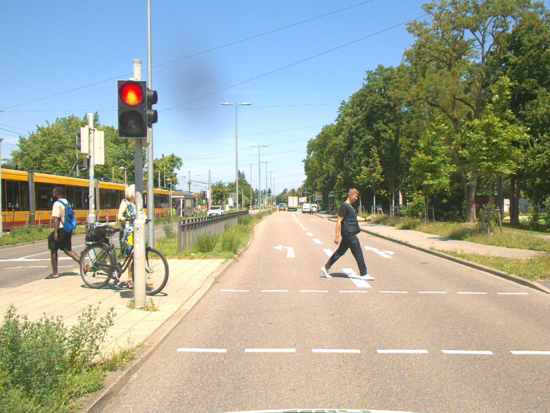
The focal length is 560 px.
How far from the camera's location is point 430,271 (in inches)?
499

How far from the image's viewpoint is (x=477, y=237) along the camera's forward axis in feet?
69.0

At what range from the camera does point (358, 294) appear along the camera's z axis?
9.43m

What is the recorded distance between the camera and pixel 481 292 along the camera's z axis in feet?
32.1

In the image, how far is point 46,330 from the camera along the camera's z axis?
4.24 meters

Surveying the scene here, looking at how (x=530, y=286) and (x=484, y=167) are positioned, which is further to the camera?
(x=484, y=167)

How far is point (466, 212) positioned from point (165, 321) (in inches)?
1363

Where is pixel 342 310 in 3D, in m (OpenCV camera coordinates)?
(0.98, 1.45, 8.10)

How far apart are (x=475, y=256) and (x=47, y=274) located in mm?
10910

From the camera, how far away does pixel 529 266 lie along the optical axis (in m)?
11.5

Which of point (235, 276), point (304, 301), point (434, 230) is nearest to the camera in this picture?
point (304, 301)

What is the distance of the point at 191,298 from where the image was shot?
874 cm

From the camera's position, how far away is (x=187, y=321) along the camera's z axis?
728 centimetres

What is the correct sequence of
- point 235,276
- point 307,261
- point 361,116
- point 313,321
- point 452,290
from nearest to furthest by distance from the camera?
point 313,321
point 452,290
point 235,276
point 307,261
point 361,116

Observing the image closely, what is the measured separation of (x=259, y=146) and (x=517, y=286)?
61.9 m

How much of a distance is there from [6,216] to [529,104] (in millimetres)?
31961

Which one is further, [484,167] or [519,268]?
[484,167]

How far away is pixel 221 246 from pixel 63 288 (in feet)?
28.6

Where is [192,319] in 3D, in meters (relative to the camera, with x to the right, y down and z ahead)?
(-1.09, 1.42, 7.39)

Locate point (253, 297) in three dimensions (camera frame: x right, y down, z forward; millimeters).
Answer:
(-345, 1413, 9109)

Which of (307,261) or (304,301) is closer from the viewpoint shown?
(304,301)

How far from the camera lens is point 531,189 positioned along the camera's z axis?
31.6 meters

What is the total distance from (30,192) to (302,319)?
28.5 meters
